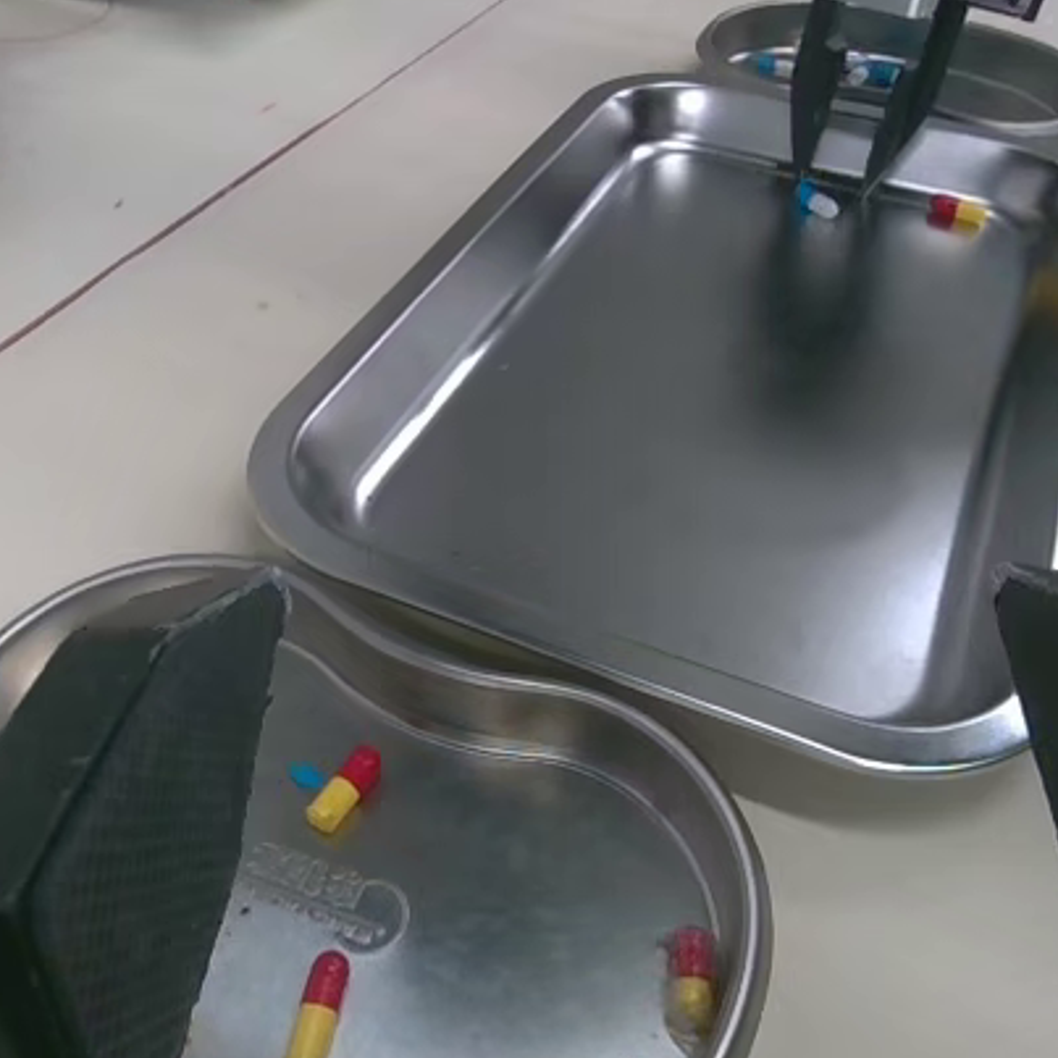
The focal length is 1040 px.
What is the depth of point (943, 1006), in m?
0.194
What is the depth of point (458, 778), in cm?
23.0
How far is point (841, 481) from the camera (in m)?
0.299
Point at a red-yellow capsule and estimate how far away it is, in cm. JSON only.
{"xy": [353, 781], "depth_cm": 22.5}
